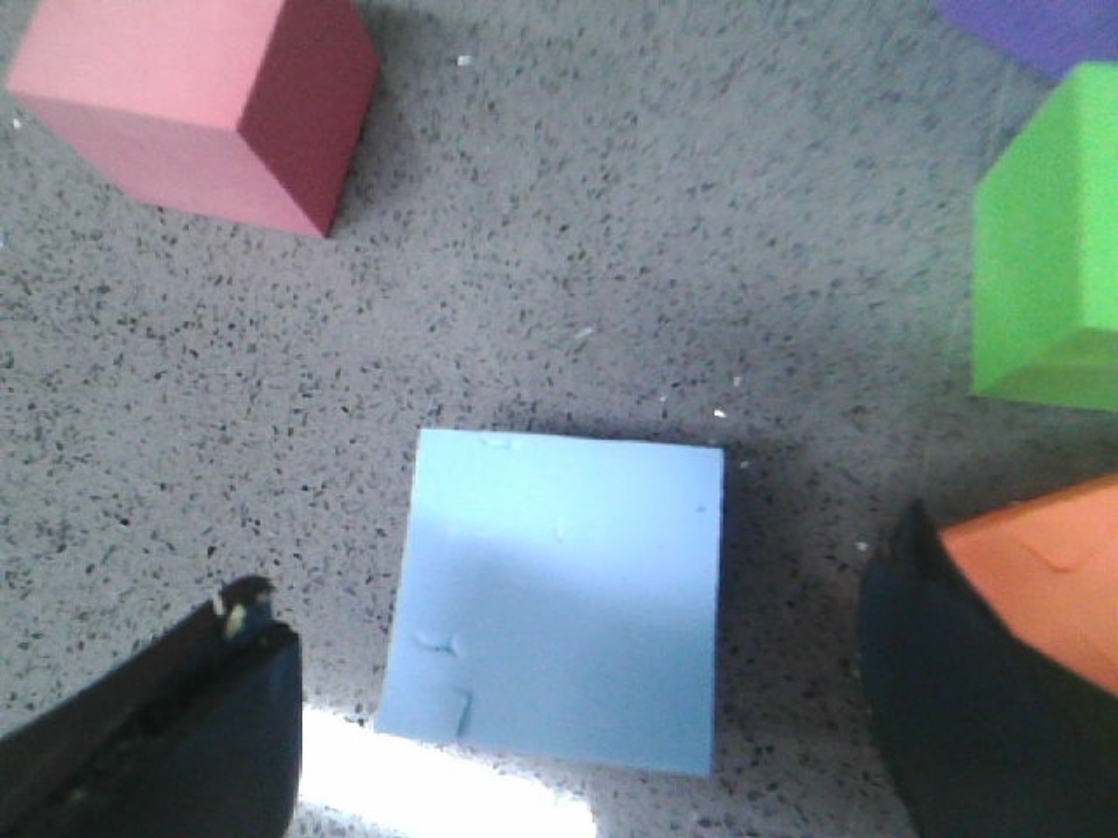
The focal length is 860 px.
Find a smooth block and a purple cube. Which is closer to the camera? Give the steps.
Smooth block: pixel (556, 603), depth ≈ 16.4 cm
Purple cube: pixel (1054, 35), depth ≈ 24.2 cm
Comparison: 16.4 < 24.2
Closer: smooth block
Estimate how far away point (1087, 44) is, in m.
0.241
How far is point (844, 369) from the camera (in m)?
0.230
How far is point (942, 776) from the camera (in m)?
0.094
